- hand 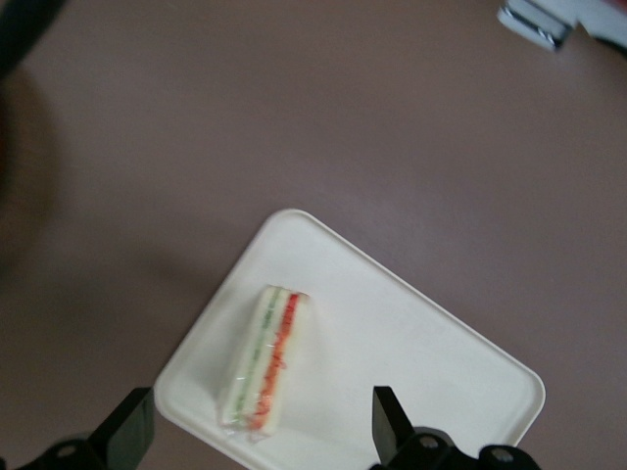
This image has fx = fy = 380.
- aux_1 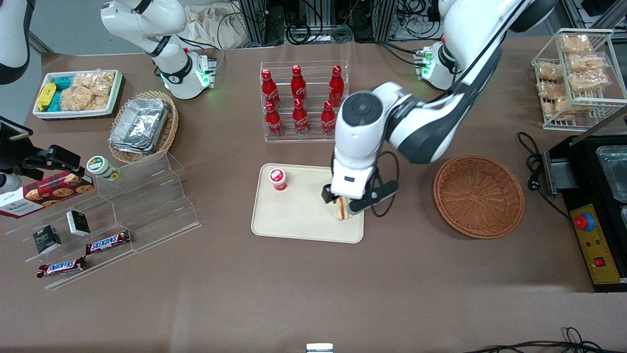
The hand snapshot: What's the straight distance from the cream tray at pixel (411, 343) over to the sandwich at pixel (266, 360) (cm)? ~17.0 centimetres
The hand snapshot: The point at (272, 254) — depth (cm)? The camera is 41.0 centimetres from the point at (272, 254).
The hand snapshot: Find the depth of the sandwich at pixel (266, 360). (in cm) Somewhere near 35.0 centimetres.
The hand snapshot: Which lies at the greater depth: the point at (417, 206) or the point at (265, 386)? The point at (417, 206) is the more distant one.
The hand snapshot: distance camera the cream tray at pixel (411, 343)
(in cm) The camera is 42.3 centimetres from the cream tray at pixel (411, 343).
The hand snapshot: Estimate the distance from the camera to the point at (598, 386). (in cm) I'd say 44.0 centimetres.
